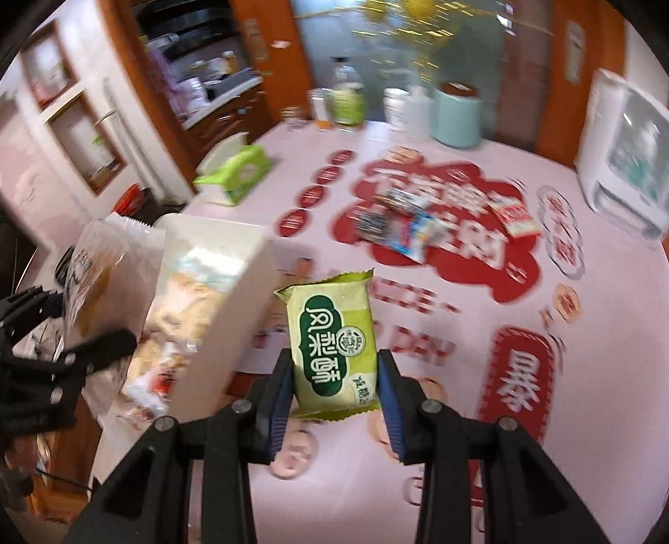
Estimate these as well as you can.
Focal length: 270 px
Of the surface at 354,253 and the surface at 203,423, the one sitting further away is the surface at 354,253.
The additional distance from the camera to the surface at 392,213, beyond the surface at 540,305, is 11.4 cm.
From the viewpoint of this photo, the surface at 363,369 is 10.6 cm away.
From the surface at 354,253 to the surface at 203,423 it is 31.0 cm.
